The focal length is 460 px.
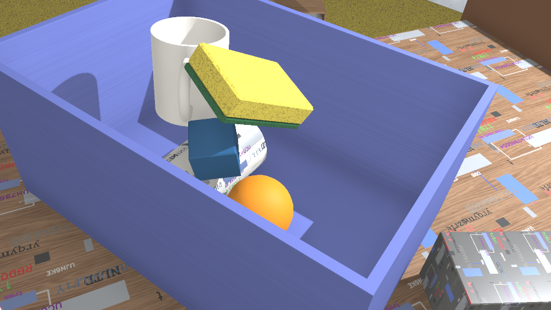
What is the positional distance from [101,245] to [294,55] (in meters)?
0.285

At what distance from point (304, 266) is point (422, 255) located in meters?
0.252

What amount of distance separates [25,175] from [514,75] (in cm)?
72.7

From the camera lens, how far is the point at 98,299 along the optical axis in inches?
16.18

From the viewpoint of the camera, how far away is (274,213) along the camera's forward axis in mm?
424

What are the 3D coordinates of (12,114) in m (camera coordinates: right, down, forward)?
(-0.232, -0.036, 0.404)

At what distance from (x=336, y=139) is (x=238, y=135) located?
0.417 feet

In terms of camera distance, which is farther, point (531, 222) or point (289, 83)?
point (531, 222)

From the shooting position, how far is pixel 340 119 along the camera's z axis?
52.3cm

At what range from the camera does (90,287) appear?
419 millimetres

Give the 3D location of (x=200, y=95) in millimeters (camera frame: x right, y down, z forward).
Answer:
(-70, -56, 429)

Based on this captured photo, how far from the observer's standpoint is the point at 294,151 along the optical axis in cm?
57.4

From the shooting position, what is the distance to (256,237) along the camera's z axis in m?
0.278

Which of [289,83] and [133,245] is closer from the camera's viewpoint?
[133,245]

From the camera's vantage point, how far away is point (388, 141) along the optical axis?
1.644ft

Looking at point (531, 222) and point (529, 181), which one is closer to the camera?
point (531, 222)

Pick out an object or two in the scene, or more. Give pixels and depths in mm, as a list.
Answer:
- mug (178, 58): 404 mm
- block (213, 149): 405 mm
- sponge (246, 88): 363 mm

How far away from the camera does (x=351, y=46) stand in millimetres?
464
